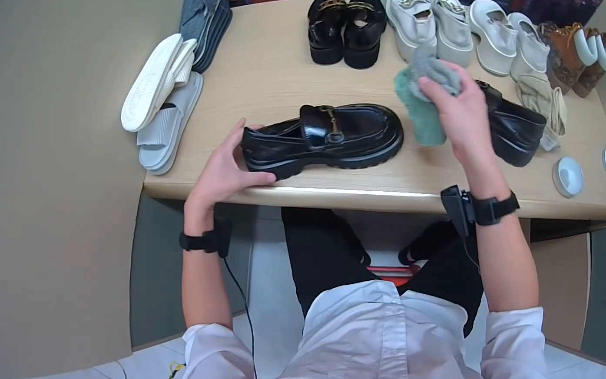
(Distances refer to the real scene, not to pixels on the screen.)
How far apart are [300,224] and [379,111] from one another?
41.3 cm

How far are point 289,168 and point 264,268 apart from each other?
0.83 meters

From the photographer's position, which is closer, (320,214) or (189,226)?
(189,226)

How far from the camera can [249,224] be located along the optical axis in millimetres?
1208

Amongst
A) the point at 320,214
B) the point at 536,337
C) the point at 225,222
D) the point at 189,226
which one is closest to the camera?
the point at 536,337

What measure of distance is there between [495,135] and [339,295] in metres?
0.45

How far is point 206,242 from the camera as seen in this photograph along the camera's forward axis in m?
0.40

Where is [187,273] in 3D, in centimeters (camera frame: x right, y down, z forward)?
(-18.9, 13.2, 38.8)

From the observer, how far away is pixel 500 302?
26.0cm

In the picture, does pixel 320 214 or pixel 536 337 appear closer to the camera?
pixel 536 337

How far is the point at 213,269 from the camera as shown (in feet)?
1.32

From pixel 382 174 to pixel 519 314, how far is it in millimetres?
310

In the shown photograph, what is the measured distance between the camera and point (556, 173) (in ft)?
1.14

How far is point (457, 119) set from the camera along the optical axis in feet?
0.88

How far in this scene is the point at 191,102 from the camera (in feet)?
1.81

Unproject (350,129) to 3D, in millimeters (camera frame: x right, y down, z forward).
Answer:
(70, -90, 390)

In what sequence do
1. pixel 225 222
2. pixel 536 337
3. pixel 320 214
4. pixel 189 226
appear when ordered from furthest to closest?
pixel 320 214 > pixel 225 222 > pixel 189 226 > pixel 536 337

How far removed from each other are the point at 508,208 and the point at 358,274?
53.5 centimetres

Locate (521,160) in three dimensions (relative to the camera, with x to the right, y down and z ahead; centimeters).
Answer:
(39.8, -5.9, 36.9)

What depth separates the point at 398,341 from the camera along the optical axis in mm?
323

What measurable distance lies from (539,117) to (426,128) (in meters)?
0.21

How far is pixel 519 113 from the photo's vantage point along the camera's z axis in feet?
1.05

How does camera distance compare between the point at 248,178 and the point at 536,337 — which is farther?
the point at 248,178
